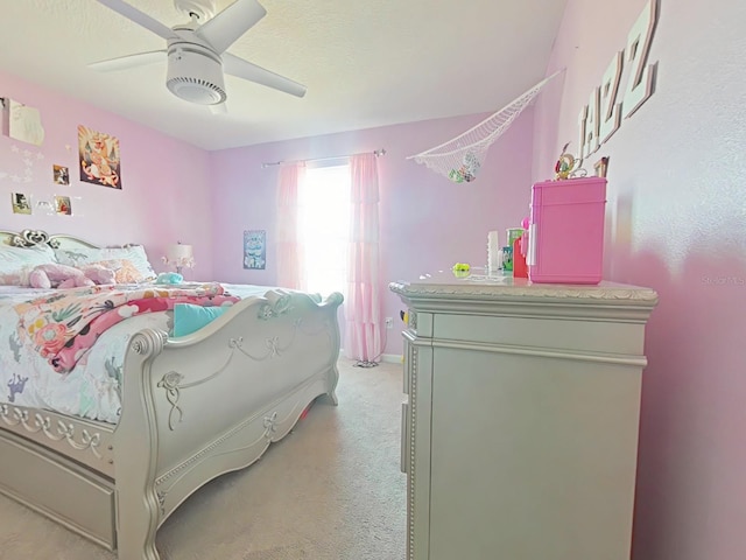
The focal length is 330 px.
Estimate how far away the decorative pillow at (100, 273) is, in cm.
248.2
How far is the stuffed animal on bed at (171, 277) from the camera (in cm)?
275.6
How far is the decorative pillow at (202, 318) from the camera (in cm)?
133.7
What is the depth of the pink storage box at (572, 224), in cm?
68.9
